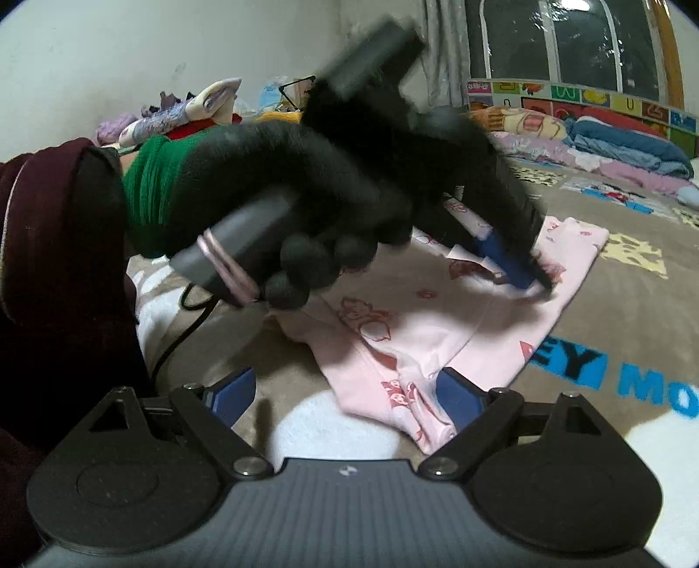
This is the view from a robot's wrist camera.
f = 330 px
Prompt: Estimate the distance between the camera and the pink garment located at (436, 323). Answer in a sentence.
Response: The z-distance from the camera to the pink garment located at (436, 323) is 19.1 cm.

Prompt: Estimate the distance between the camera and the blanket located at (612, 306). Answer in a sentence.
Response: The z-distance from the camera to the blanket located at (612, 306) is 19.6 cm.

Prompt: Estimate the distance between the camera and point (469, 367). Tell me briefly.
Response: The z-distance from the camera to point (469, 367) is 15.7 cm.

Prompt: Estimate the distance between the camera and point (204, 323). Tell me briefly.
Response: The z-distance from the camera to point (204, 323) is 23.1 cm.

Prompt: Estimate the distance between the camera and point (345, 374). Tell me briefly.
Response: The z-distance from the camera to point (345, 374) is 16.7 cm.

